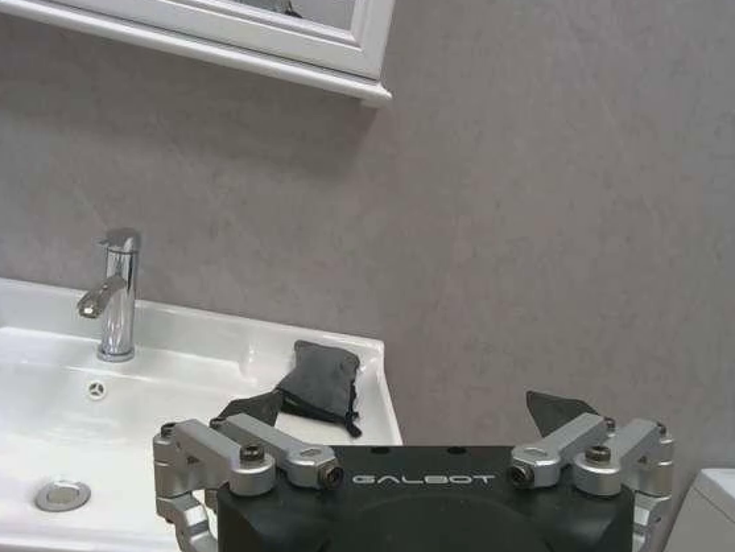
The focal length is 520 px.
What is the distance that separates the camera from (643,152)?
834 millimetres

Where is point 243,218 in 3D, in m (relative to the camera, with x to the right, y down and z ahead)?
(-0.192, -0.088, 0.805)

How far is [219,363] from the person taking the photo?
32.00 inches

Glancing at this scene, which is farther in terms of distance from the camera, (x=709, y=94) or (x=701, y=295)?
(x=701, y=295)

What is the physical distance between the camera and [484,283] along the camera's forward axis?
86.7 cm

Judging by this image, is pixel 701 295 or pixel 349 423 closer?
pixel 349 423

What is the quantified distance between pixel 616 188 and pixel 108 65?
0.800m

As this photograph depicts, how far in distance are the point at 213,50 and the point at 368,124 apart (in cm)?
24.7

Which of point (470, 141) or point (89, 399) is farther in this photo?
point (470, 141)

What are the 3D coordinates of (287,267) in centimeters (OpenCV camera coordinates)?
(-12.8, -1.3, 83.0)

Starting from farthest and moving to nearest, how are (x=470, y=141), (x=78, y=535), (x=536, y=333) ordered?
(x=536, y=333) → (x=470, y=141) → (x=78, y=535)

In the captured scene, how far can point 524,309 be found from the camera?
0.885 metres

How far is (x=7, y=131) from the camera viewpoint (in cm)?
74.4

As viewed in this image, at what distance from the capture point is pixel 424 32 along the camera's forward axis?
0.764 m

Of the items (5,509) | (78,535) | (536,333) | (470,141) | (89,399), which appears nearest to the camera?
(78,535)

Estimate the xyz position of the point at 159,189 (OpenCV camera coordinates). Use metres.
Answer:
(-0.313, -0.129, 0.782)

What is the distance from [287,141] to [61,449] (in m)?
0.532

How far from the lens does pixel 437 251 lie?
0.847 m

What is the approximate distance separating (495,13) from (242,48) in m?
0.381

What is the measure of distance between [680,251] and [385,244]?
0.516 metres

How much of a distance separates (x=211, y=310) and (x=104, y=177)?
0.830ft

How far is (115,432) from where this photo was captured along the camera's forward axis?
28.19 inches

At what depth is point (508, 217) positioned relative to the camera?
2.767 ft
